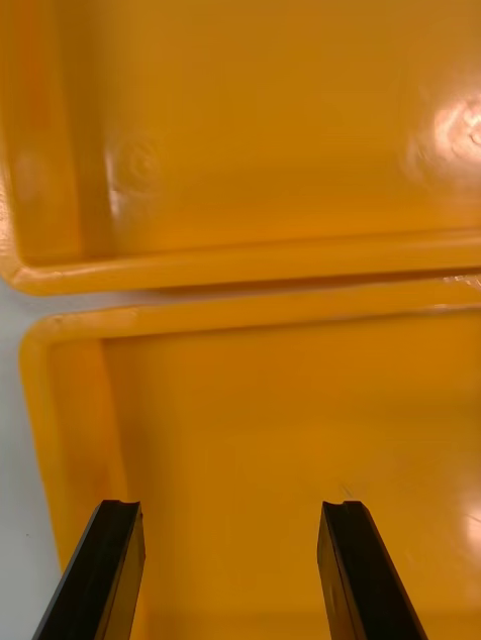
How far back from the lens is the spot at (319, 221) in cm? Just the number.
24.9

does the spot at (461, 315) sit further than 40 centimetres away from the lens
No.

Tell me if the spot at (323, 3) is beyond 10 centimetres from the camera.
Yes.

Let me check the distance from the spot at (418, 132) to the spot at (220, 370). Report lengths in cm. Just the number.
19.1

